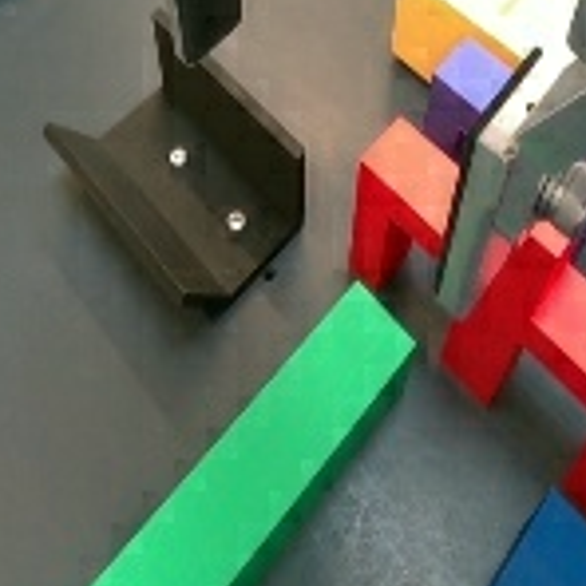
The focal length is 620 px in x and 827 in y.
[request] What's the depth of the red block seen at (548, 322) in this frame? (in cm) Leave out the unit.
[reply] 25.4
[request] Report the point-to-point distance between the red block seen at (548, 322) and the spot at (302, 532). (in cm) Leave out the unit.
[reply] 12.8
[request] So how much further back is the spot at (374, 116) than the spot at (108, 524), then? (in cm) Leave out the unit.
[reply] 10.5
